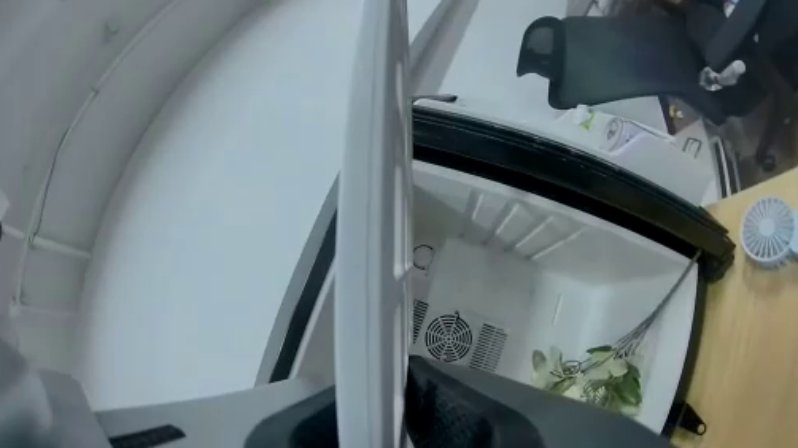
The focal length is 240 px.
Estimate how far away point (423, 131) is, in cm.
23.3
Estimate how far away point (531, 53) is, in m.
0.684
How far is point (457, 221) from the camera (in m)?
0.355
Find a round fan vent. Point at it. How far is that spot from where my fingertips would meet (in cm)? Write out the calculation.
Where the fingertips would meet: pixel (389, 358), depth ≈ 10.7 cm
Round fan vent: pixel (450, 337), depth ≈ 39.6 cm
Ahead = object depth - fingertip depth = 39.6 - 10.7 = 28.9 cm
Right of the fingertips ≈ 8.7 cm
Down from the fingertips ≈ 10.7 cm
Straight-line distance = √(ahead² + right² + down²) = √(28.9² + 8.7² + 10.7²) = 32.0 cm
